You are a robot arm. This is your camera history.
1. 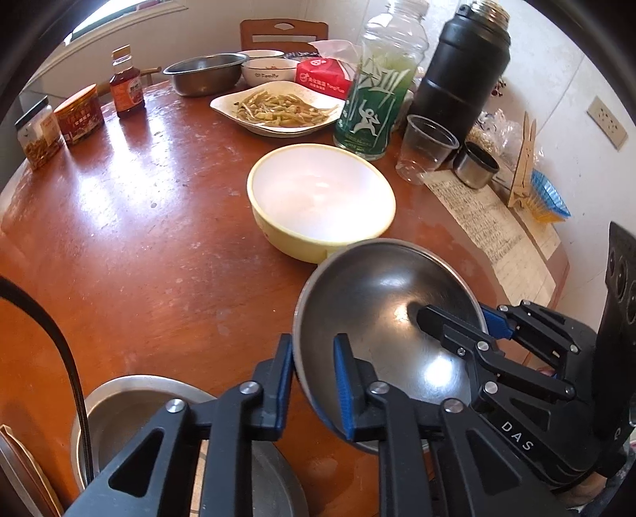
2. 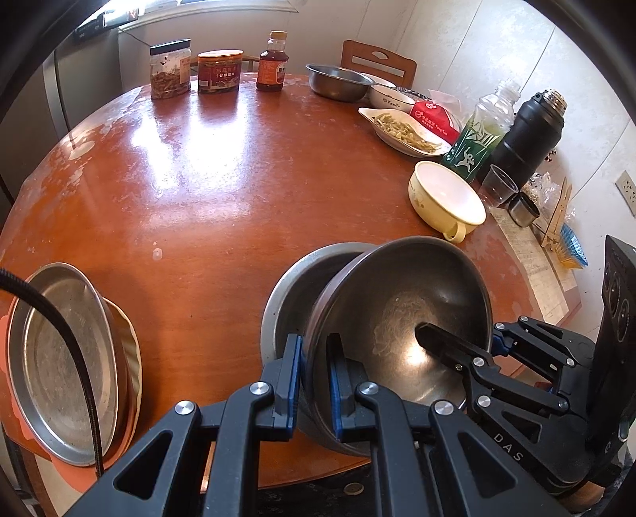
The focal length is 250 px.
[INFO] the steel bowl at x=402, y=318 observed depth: 14.5 centimetres
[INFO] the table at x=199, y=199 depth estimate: 22.4 centimetres
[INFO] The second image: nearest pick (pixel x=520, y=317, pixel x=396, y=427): pixel x=396, y=427
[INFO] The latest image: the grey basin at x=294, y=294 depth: 14.1 centimetres
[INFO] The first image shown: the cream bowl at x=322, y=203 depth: 22.0 centimetres
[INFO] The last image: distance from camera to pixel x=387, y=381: 13.9 centimetres
